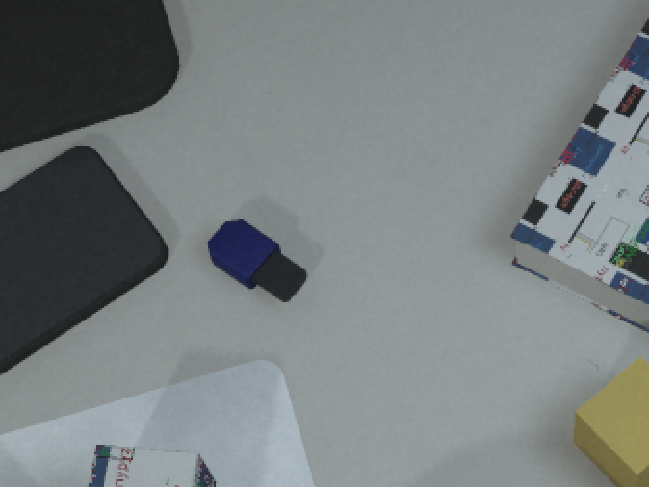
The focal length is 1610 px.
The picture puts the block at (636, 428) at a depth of 64.2cm.
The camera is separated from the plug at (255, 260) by 72.5cm.
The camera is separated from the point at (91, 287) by 73.5cm.
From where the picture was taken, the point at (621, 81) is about 72.7cm away.
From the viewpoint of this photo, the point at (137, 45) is 78.9cm away.
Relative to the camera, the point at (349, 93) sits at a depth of 77.5cm.
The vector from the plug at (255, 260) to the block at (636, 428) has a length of 19.0cm.
